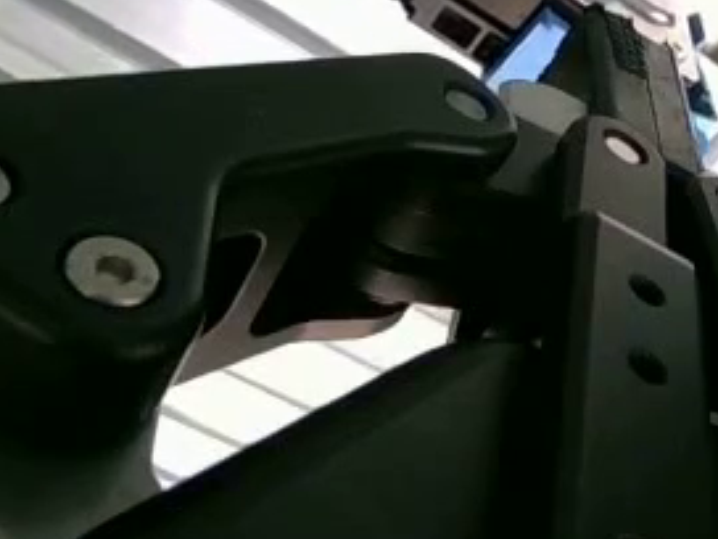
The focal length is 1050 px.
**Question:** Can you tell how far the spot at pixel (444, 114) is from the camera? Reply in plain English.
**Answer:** That's 10.7cm.

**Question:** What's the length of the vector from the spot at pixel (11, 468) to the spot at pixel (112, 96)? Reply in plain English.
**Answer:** Around 3.2cm, point to point.

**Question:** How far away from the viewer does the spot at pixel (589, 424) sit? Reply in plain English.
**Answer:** Looks like 7.4cm.

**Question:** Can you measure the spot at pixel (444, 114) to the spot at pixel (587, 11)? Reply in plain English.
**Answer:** Somewhere around 5.1cm.

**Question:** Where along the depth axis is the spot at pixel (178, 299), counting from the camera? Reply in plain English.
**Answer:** Depth: 7.8cm.

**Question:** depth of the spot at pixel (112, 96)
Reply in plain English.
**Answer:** 9.2cm, roughly.

